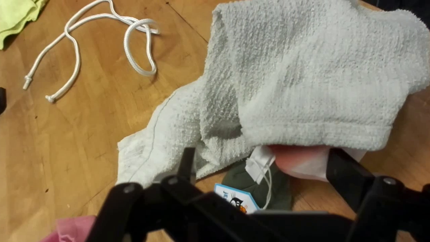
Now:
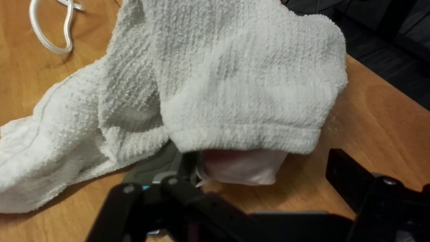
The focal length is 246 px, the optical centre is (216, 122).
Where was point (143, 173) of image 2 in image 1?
[240, 174]
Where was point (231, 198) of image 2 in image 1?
[323, 191]
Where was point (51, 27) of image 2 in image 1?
[136, 53]
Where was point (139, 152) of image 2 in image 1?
[237, 155]
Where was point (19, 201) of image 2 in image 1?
hidden
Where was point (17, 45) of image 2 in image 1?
[112, 73]
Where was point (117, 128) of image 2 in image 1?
[216, 137]
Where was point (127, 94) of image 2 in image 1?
[222, 110]
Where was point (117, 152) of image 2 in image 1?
[219, 157]
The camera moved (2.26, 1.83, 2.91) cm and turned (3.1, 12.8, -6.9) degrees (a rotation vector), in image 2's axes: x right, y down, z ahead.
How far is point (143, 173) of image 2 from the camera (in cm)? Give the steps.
In image 1: (240, 174)
Lens distortion: small
Without the rotation = (240, 174) rotated by (-3.1, -12.8, 6.9) degrees = (177, 188)
Disparity in x = 177 - 143 = 34 px
Pixels from centre = 177 - 216 = -39 px
Depth = (focal length * move right - pixels from centre * move ahead) / disparity = (246 * 2.26 - (-39) * 2.91) / 34 = (555.96 - (-113.49)) / 34 = 669.45 / 34 = 19.7 cm
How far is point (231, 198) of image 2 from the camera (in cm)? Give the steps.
In image 1: (323, 191)
Lens distortion: small
Without the rotation = (323, 191) rotated by (-3.1, -12.8, 6.9) degrees = (255, 209)
Disparity in x = 255 - 231 = 24 px
Pixels from centre = 255 - 216 = 39 px
Depth = (focal length * move right - pixels from centre * move ahead) / disparity = (246 * 2.26 - 39 * 2.91) / 24 = (555.96 - 113.49) / 24 = 442.47 / 24 = 18.4 cm
